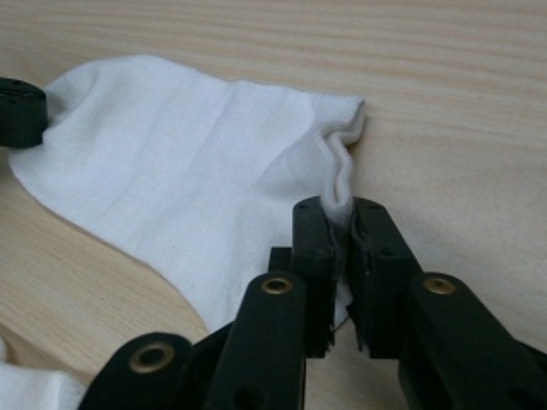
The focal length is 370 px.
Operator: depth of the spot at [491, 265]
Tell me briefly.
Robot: It's 3.9 in away.
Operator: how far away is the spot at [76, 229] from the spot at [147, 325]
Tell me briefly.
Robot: It's about 2.3 in.
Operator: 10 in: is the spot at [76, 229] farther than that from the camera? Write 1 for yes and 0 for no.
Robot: 0
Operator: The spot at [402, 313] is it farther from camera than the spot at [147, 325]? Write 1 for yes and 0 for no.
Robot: 0
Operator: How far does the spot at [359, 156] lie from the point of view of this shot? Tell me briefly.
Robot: 4.9 in.
